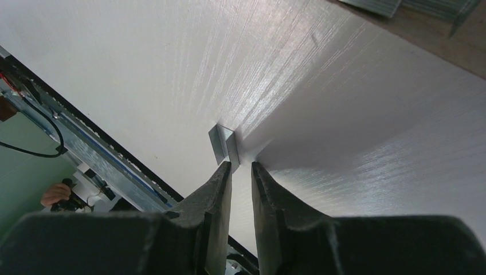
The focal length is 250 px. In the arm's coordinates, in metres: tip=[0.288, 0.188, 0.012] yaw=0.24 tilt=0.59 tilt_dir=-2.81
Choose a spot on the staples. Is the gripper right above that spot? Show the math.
Staples: pixel (223, 143)
Where the gripper would land: (246, 159)
Error right in the image ≈ -0.017 m
Error up in the image ≈ 0.007 m
Image right, in the arm's axes = (cos(yaw), sin(yaw)) = (cos(0.24), sin(0.24)) = (0.971, 0.238)
Image up, in the arm's axes = (-sin(yaw), cos(yaw)) = (-0.238, 0.971)
Move = error right × image right + error up × image up = -0.017 × (0.971, 0.238) + 0.007 × (-0.238, 0.971) = (-0.018, 0.003) m
Goal = tip + move = (0.288, 0.188) + (-0.018, 0.003) = (0.270, 0.191) m
Distance to move = √((-0.018)² + 0.003²) = 0.018 m
Lined up (within 0.02 m)? 0.018 < 0.02, so yes
